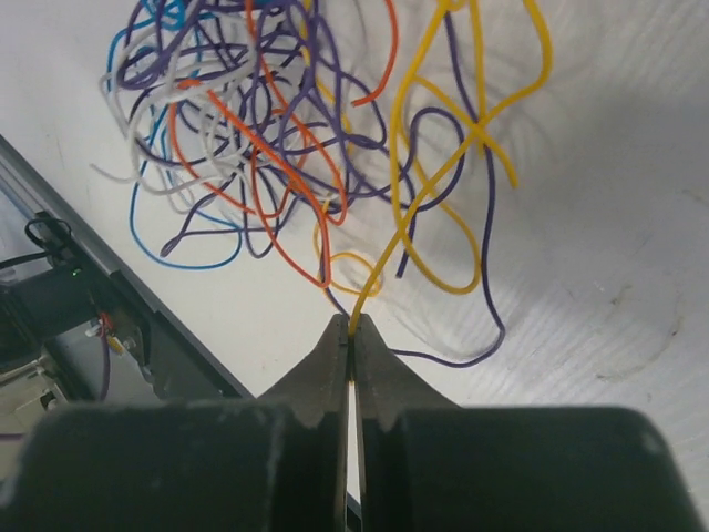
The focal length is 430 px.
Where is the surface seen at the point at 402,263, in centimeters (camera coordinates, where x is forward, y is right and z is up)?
(17.7, 1.9, 0.4)

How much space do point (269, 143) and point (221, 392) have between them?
0.793 ft

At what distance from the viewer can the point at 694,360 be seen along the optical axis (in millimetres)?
124

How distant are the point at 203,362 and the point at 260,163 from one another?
0.728ft

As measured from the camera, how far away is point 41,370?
0.774m

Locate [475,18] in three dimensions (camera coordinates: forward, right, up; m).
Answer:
(0.123, 0.034, 0.073)

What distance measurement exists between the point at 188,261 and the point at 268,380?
0.327 ft

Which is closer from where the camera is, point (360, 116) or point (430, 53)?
point (430, 53)

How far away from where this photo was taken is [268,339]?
0.275 metres

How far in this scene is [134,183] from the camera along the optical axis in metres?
0.301

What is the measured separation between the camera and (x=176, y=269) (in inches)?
12.53

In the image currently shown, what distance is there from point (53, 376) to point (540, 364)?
82.3 cm

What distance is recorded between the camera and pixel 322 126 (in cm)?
17.4

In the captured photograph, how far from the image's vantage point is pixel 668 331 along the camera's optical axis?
0.125 m

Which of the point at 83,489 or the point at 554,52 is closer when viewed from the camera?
the point at 83,489

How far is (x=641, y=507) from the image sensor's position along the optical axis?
29mm

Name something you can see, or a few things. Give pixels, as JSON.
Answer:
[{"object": "yellow cable", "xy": [427, 188]}]

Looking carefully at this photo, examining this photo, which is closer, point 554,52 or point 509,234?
point 554,52
